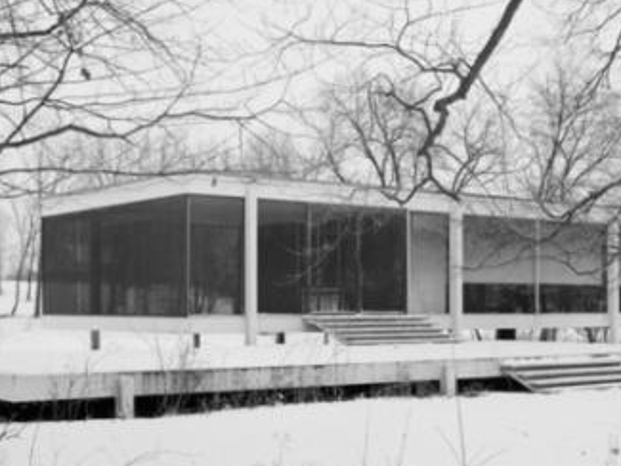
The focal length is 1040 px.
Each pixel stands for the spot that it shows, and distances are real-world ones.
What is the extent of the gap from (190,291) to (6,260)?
5289 cm

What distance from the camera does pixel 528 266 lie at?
74.6 feet

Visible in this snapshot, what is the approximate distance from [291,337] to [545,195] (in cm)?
874

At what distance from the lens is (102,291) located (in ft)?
69.0

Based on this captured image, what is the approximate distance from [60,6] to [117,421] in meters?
4.46

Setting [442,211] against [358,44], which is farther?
[442,211]

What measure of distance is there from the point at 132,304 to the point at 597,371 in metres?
8.85

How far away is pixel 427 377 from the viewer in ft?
45.0

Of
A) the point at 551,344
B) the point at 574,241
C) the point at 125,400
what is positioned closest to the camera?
the point at 125,400

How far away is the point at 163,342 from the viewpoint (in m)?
19.4

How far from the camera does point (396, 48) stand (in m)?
6.63

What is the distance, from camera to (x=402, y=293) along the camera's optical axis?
21.1 metres

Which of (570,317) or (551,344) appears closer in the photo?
(551,344)

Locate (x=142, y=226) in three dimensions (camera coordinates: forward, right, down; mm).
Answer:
(19720, -3169, -129)

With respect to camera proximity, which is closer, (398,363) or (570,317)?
(398,363)

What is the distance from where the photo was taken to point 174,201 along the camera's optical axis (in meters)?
18.6

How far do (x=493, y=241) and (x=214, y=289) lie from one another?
23.0ft

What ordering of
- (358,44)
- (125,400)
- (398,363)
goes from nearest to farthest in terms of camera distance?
(358,44), (125,400), (398,363)

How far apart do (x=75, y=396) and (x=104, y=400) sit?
3.62 feet

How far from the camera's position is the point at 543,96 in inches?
870

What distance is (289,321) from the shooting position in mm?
19223

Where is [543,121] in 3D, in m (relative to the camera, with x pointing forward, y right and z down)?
(25.96, 5.90, -2.83)

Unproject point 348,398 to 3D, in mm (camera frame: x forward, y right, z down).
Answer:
(13288, 492, 2115)
